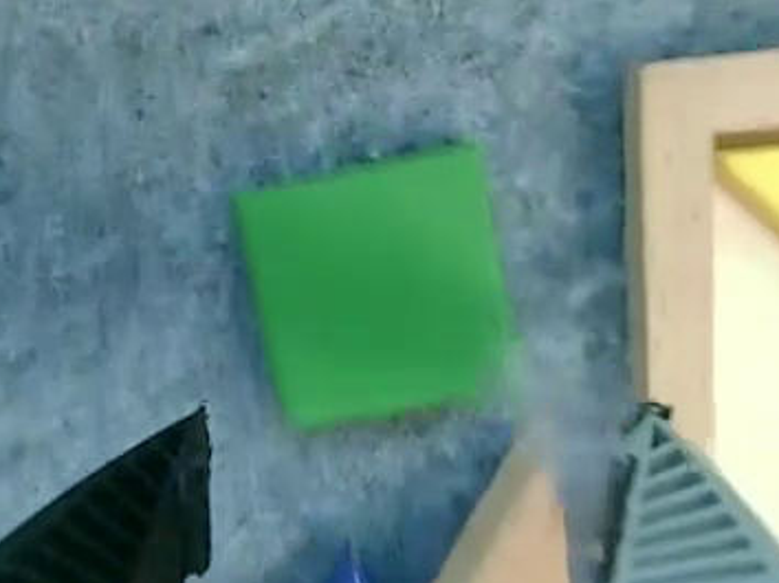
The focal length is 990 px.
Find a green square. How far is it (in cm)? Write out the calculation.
Pixel: (375, 258)
Edge pixels: (356, 167), (404, 409)
Apparent size = √((404 - 356)² + (409 - 167)²) = 247 px
Real size ≈ 3.6 cm
Depth = focal length · real size / apparent size = 990 · 3.6 / 247 = 14.4 cm
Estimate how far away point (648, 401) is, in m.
0.14
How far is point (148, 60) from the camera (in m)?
0.14
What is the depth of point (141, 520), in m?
0.11
